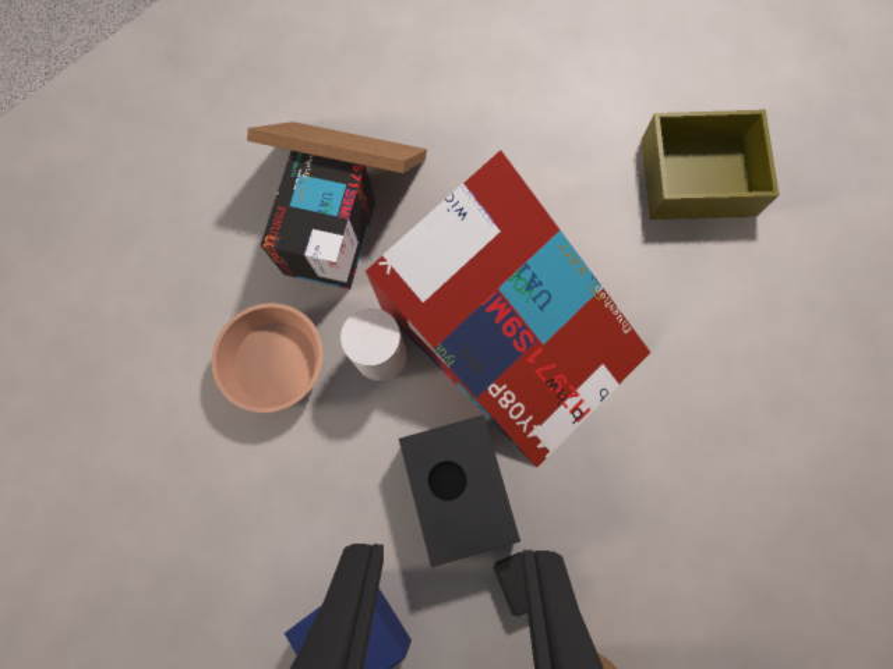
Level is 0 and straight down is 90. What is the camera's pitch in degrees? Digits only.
76
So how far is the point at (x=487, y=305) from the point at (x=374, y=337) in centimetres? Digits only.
8
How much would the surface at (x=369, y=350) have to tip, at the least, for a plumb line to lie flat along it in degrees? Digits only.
90
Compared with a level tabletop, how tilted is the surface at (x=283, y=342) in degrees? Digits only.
0
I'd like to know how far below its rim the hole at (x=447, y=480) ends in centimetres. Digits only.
3
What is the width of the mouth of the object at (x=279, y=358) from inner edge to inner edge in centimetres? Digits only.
7
